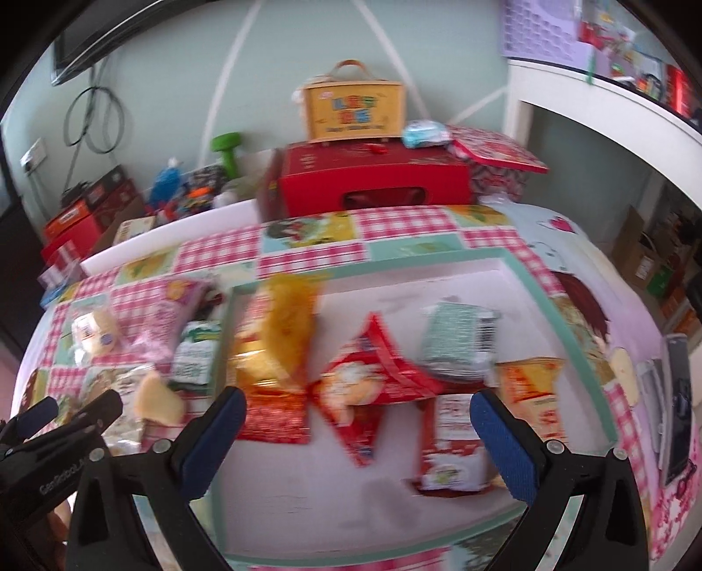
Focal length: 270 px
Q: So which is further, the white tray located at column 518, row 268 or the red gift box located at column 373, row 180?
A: the red gift box
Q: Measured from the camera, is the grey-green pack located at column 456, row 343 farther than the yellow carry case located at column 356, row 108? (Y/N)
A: N
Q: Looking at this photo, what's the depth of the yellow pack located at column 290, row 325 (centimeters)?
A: approx. 17.7 cm
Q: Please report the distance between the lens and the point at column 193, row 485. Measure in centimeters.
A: approx. 5.6 cm
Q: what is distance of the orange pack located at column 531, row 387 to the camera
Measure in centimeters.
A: approx. 14.9 cm
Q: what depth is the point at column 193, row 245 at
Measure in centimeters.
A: approx. 31.9 cm
